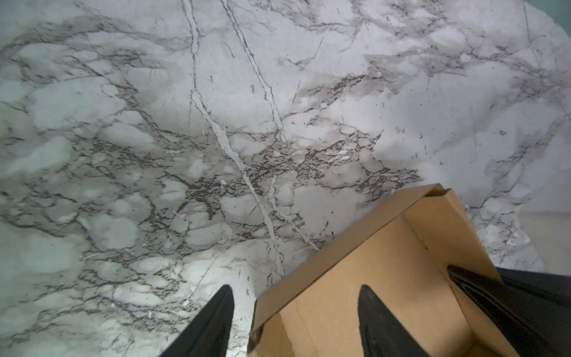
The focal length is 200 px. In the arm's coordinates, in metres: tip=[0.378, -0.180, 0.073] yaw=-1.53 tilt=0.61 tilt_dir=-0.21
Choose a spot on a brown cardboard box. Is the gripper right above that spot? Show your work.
Brown cardboard box: pixel (395, 252)
Where the gripper would land: (277, 262)
Gap right in the image ≈ 0.102 m
Gap up in the image ≈ 0.004 m
Image right, in the arm's axes = (cos(yaw), sin(yaw)) = (cos(-1.53), sin(-1.53)) = (0.041, -0.999)
Image up, in the arm's axes = (-sin(yaw), cos(yaw)) = (0.999, 0.041)
Move = gap right × image right + gap up × image up = 0.102 × (0.041, -0.999) + 0.004 × (0.999, 0.041) = (0.008, -0.102) m
New position = tip + move = (0.378, -0.180) + (0.008, -0.102) = (0.386, -0.282) m
Distance to move = √(0.008² + (-0.102)²) = 0.102 m
Lined up (within 0.02 m)? 0.102 ≥ 0.02, so no
